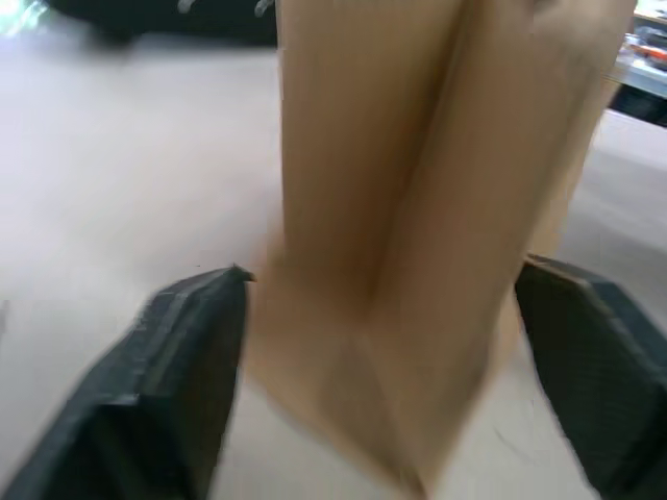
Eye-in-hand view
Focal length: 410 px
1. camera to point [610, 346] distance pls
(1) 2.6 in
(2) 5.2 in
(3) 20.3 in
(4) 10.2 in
1
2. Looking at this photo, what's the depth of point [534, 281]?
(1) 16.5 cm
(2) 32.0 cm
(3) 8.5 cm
3
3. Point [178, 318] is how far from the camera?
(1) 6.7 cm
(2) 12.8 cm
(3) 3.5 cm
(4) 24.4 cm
1
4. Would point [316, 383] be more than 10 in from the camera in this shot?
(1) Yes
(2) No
2
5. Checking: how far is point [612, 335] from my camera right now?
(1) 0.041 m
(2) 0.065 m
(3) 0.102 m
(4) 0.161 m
2
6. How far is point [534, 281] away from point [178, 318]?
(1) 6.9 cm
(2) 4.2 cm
1
